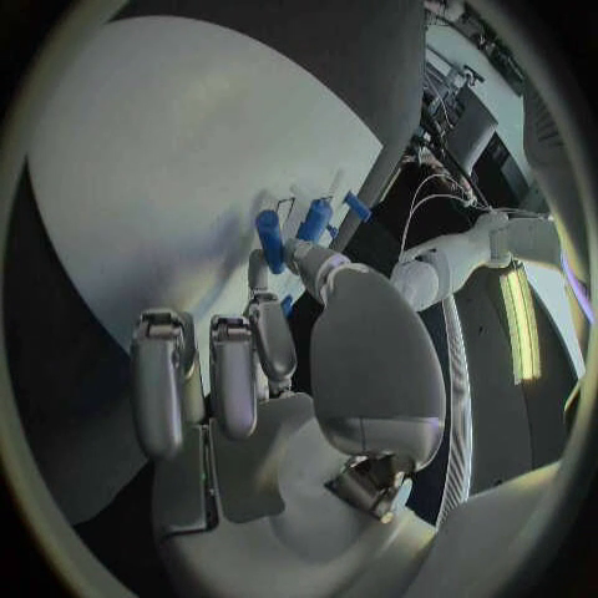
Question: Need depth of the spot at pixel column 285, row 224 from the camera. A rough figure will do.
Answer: 131 mm.

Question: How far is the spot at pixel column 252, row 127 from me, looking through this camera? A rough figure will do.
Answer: 66 mm.

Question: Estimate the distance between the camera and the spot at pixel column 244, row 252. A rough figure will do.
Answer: 130 mm.

